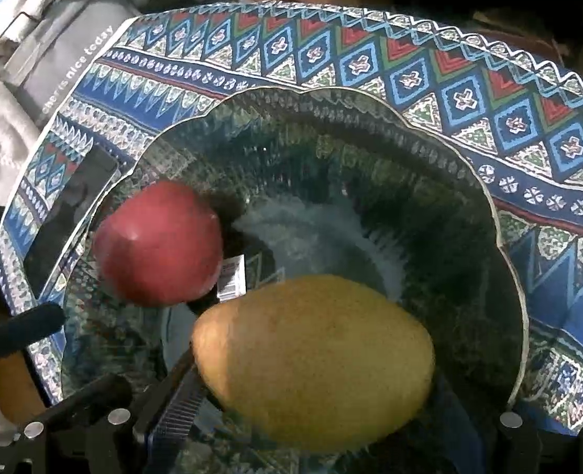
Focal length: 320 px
What's the z-distance of point (x=57, y=192) from the camera? No need to be exact. Tell me briefly. 0.30 m, roughly.
What's the z-distance of point (x=395, y=50) from the camera? No need to be exact. Tell me briefly. 0.18 m, roughly.
What's the z-distance of point (x=462, y=382) from the camera? No need to be exact. Tell me briefly. 0.08 m, roughly.
